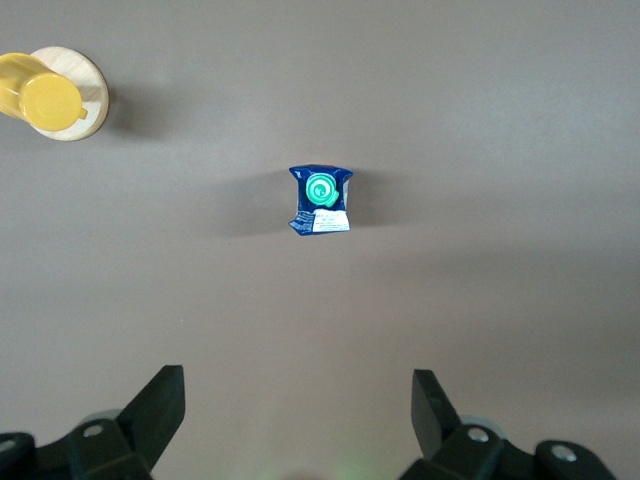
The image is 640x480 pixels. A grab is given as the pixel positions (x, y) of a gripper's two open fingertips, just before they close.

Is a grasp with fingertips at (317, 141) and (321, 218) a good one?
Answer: No

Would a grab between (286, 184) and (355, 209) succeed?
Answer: Yes

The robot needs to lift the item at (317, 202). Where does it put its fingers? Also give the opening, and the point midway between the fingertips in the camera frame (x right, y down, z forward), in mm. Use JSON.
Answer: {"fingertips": [[290, 199], [356, 198]], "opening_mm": 74, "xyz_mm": [0, -50, 431]}

